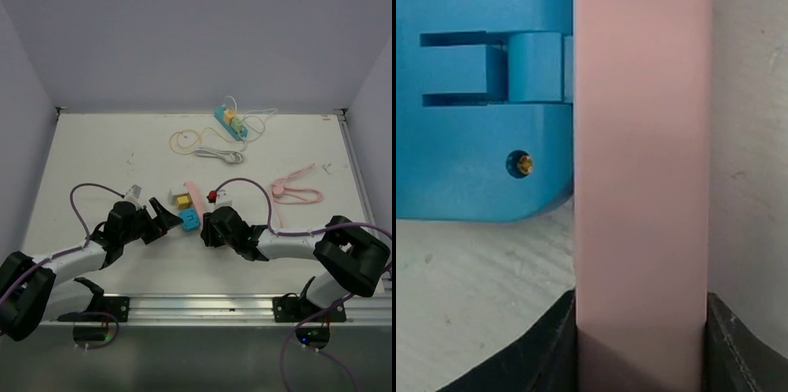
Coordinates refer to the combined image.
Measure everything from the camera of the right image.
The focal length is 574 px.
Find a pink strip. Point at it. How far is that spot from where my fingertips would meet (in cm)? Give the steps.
Where the fingertips would meet: pixel (643, 307), depth ~ 14.9 cm
Pink strip: pixel (645, 99), depth ~ 11.3 cm
Ahead = object depth - fingertip depth = 11.3 - 14.9 = -3.6 cm
Right of the fingertips ~ 0.1 cm
Down from the fingertips ~ -4.5 cm
Distance = sqrt(ahead**2 + right**2 + down**2) = sqrt((-3.6)**2 + 0.1**2 + (-4.5)**2) = 5.8 cm
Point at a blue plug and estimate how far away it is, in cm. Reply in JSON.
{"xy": [450, 61], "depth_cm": 12.1}
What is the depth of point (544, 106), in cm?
11.9
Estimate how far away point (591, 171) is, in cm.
11.5
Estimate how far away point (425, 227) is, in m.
0.178
